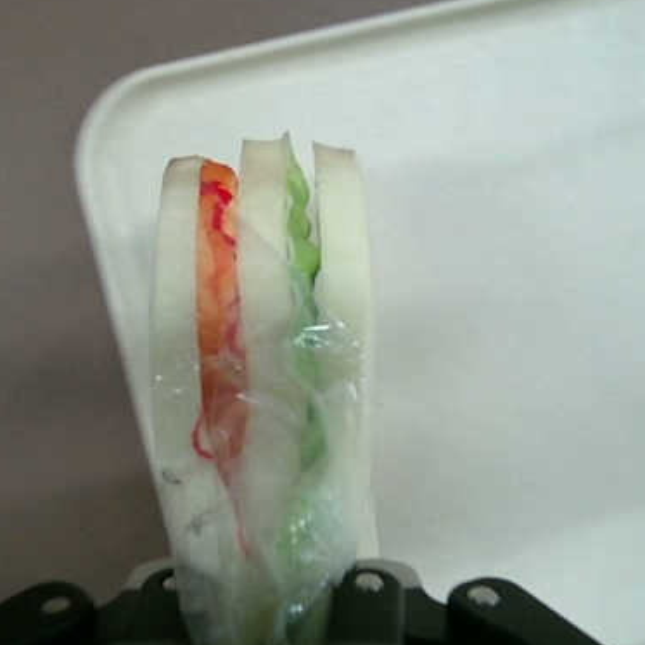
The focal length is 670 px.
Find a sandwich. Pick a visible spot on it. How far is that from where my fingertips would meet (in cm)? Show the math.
Where the fingertips would meet: at (283, 529), depth: about 16.3 cm
Sandwich: at (261, 410), depth: about 12.2 cm
Ahead = object depth - fingertip depth = 12.2 - 16.3 = -4.1 cm
Right of the fingertips: about -0.1 cm
Down from the fingertips: about -3.5 cm
Straight-line distance = sqrt(ahead^2 + right^2 + down^2) = sqrt((-4.1)^2 + (-0.1)^2 + (-3.5)^2) = 5.4 cm
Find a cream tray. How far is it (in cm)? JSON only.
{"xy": [606, 236], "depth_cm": 23.7}
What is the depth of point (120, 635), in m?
0.10
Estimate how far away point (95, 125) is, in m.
0.23
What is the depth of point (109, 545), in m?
0.26
